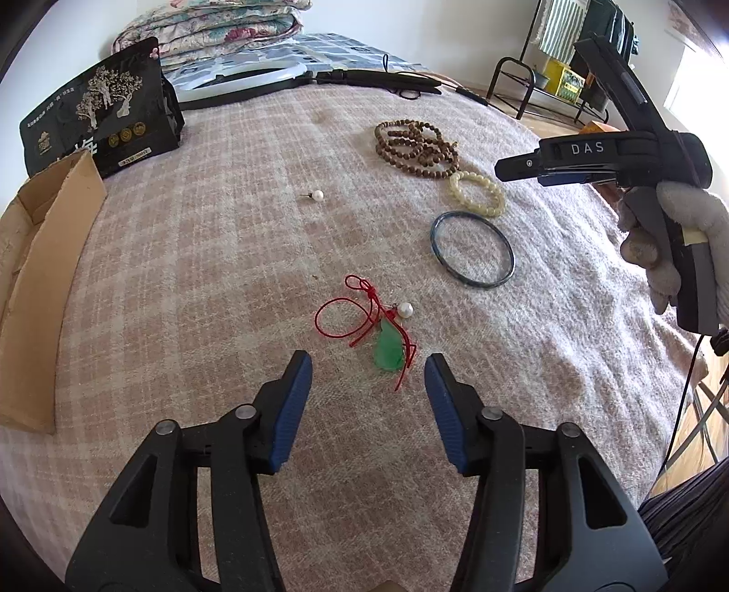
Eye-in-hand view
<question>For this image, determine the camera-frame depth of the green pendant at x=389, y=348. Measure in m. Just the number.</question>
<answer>0.149</answer>
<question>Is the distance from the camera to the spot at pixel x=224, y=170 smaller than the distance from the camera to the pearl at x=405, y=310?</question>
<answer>No</answer>
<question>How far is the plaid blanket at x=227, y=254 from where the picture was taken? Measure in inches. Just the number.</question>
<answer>6.7</answer>
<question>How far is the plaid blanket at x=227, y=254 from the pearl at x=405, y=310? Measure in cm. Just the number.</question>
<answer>12.0</answer>
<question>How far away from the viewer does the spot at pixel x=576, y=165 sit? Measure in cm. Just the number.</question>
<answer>12.5</answer>
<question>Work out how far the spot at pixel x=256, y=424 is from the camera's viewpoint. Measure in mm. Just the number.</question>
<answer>71</answer>
